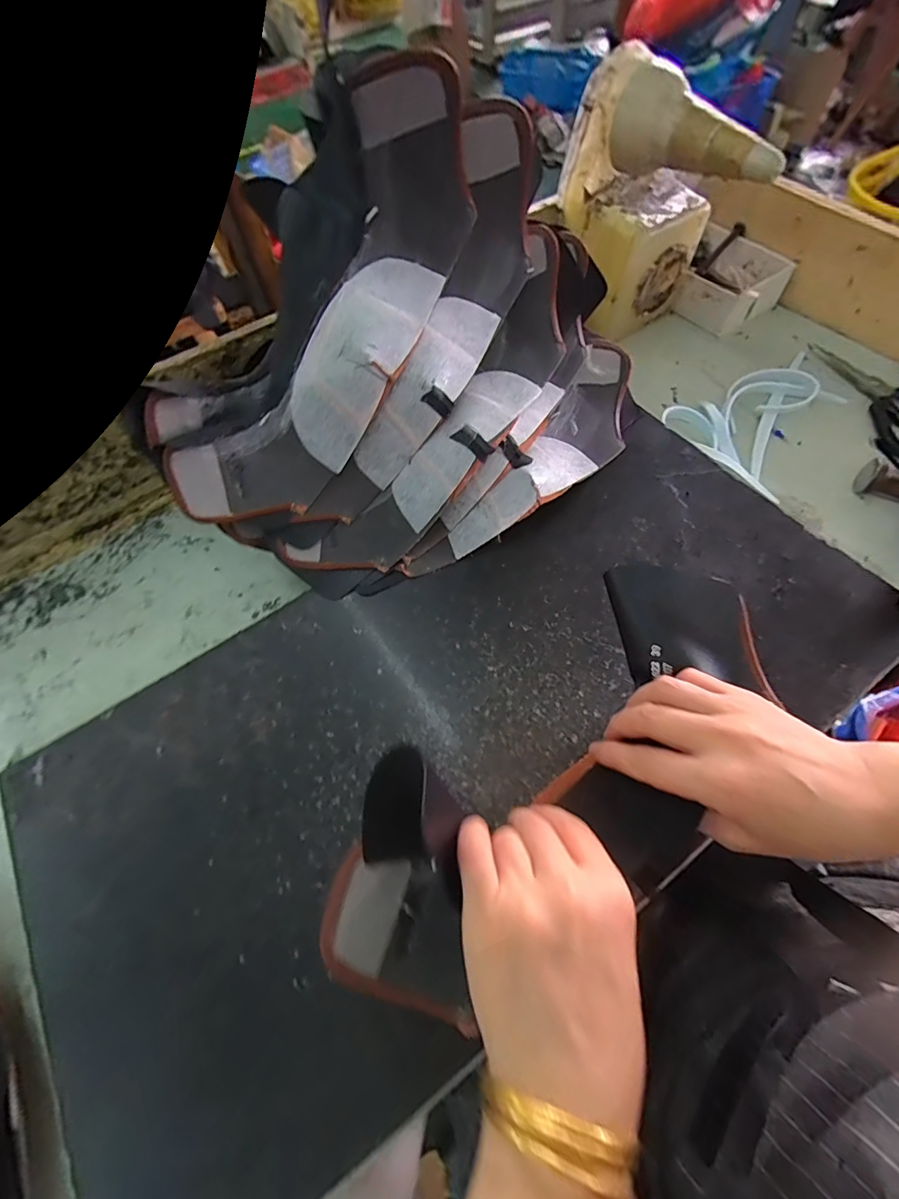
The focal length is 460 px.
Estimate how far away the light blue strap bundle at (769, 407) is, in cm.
44.9
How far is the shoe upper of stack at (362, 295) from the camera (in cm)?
30.1
